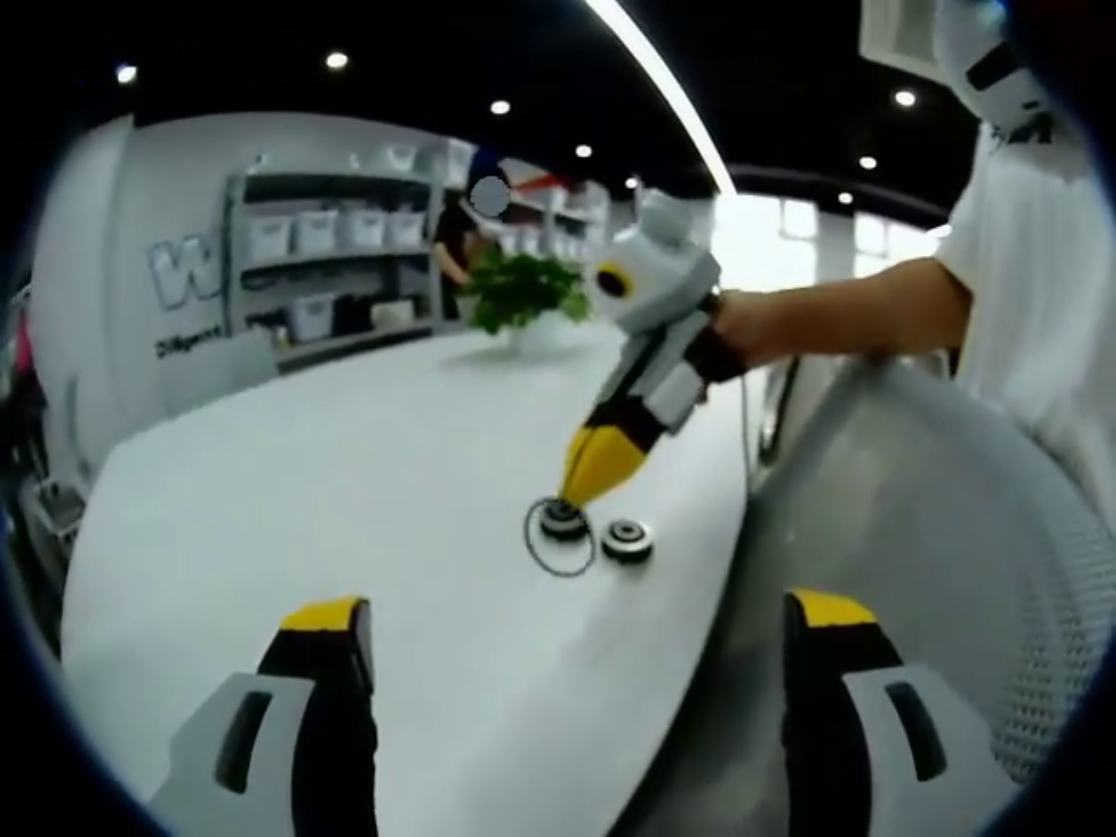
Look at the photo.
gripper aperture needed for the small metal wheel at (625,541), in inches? 1.5 in.
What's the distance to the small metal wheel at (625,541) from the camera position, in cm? 27.5 cm.
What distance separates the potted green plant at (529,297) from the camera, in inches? 34.1 in.
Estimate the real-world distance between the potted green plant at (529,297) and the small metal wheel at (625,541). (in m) 0.734 m.
